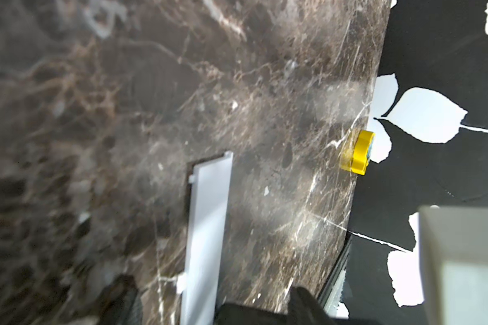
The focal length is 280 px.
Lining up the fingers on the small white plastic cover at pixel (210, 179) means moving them 0 cm to the right and 2 cm up.
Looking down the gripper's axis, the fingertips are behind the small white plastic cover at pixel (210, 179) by 4 cm.
